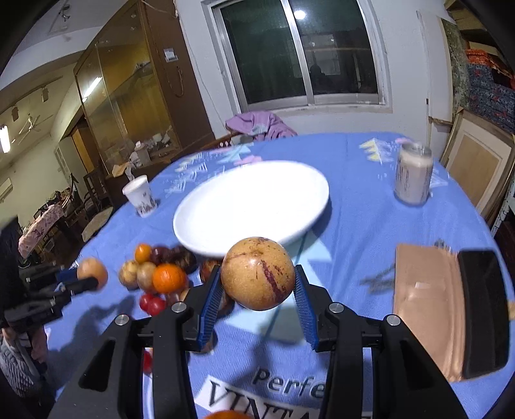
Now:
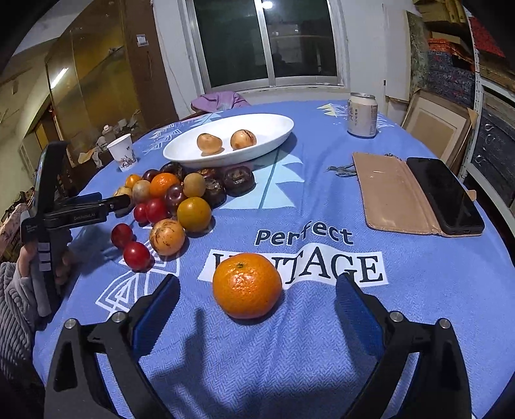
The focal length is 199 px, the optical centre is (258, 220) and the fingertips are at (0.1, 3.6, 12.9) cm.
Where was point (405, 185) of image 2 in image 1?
[447, 309]
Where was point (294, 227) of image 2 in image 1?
[297, 372]
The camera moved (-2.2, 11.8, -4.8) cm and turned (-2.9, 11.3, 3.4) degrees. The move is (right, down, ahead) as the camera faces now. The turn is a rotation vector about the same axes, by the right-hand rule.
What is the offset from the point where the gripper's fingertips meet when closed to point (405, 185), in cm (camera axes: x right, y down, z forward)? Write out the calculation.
Match in image 1: (447, 309)
Lens distortion: too large to triangulate
Depth by eye ~ 20.7 cm
Right of the camera ~ 19.4 cm
Down from the camera ~ -4.5 cm
Offset = (right, down, depth) - fingertips = (19.4, -4.5, 20.7) - (0.1, 3.6, 12.9) = (19.3, -8.1, 7.8) cm
Between the fingers? no
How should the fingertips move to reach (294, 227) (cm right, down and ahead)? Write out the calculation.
Match in image 1: (297, 372)
Lens distortion: too large to triangulate
Depth by eye ~ 19.2 cm
Right of the camera = (x - centre x) * depth / focal length = (294 - 258) * 19.2 / 199 = 3.5 cm
Down from the camera = (y - centre y) * depth / focal length = (227 - 220) * 19.2 / 199 = 0.7 cm
Offset = (right, down, depth) - fingertips = (3.5, 0.7, 19.2) - (0.1, 3.6, 12.9) = (3.4, -2.9, 6.3) cm
Between the fingers? no
